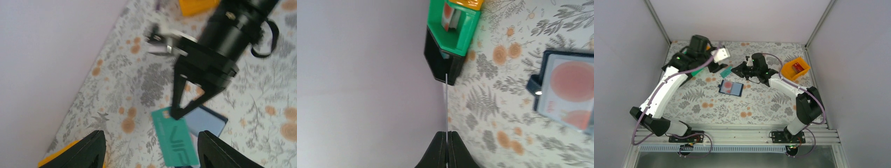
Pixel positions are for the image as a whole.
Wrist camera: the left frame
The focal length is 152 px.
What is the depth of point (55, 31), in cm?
46.5
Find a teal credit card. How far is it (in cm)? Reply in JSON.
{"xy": [176, 140], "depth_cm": 21.6}
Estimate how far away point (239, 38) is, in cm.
16.0
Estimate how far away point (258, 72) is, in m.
0.393
